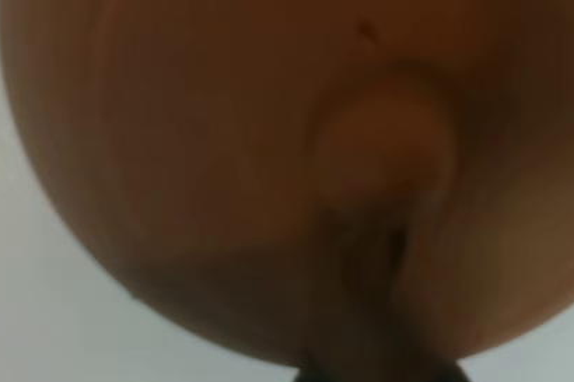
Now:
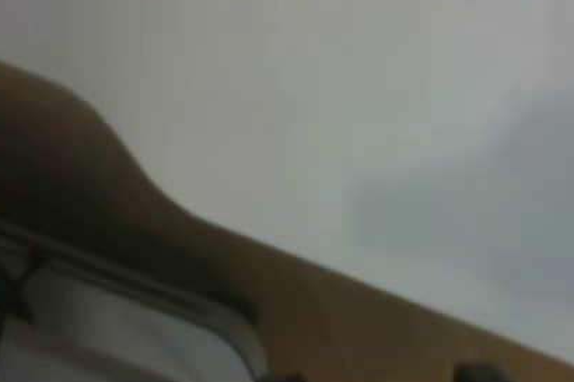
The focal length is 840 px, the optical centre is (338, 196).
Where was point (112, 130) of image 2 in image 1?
out of view
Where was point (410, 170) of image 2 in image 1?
out of view
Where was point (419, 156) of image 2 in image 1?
out of view
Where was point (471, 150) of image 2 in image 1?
out of view
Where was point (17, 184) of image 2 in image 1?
out of view
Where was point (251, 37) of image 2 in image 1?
out of view
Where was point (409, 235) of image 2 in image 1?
out of view
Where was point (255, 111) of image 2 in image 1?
out of view
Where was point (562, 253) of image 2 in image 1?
out of view
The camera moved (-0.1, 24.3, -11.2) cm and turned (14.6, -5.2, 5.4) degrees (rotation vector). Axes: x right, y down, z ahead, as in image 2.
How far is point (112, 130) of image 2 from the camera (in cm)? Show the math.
Match in image 1: out of view, so can't triangulate
Depth: about 30.0 cm
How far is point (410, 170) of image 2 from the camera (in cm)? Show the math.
Match in image 1: out of view, so can't triangulate
Depth: about 29.8 cm
